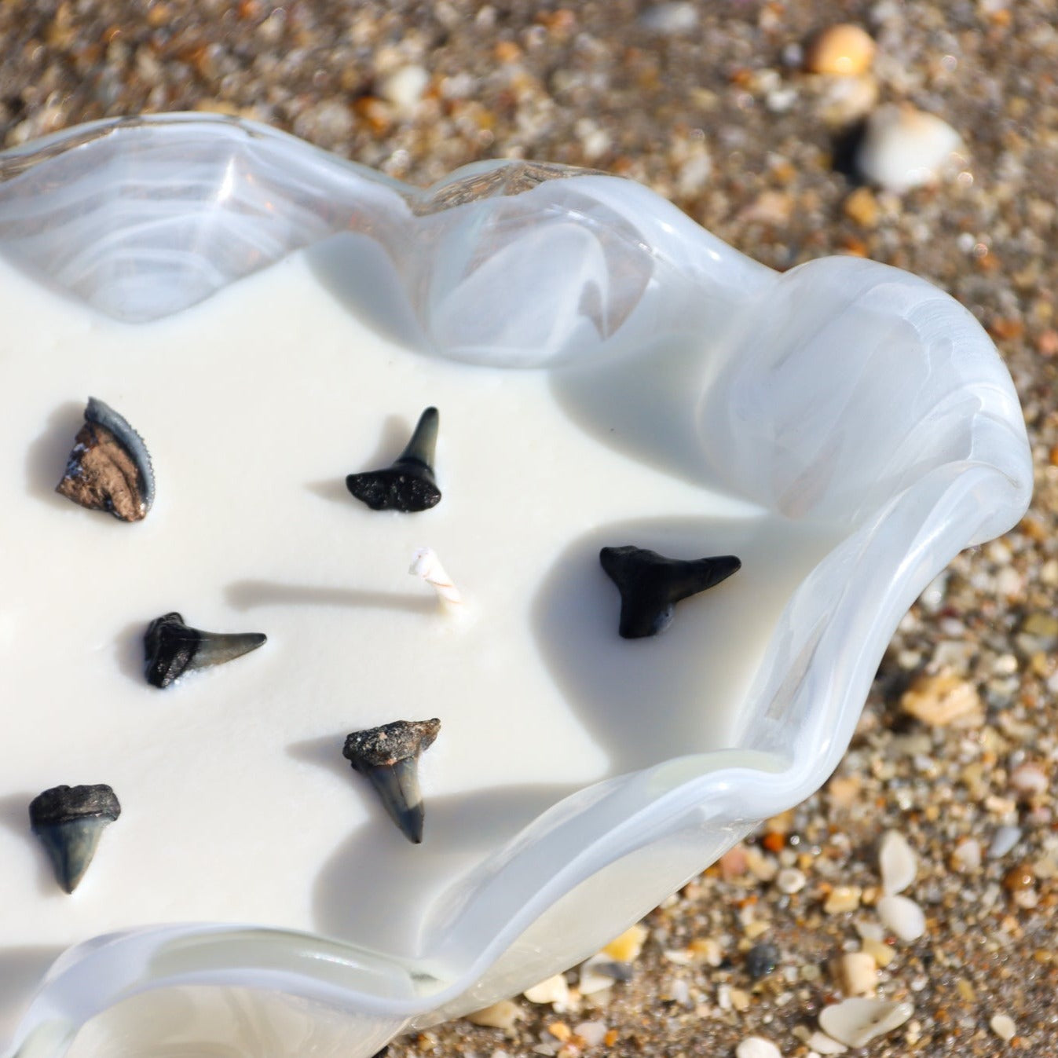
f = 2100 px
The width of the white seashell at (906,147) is 1.4 cm.
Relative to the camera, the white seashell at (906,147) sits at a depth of 33.9 cm.
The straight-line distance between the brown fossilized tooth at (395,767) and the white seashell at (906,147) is 16.3 cm.
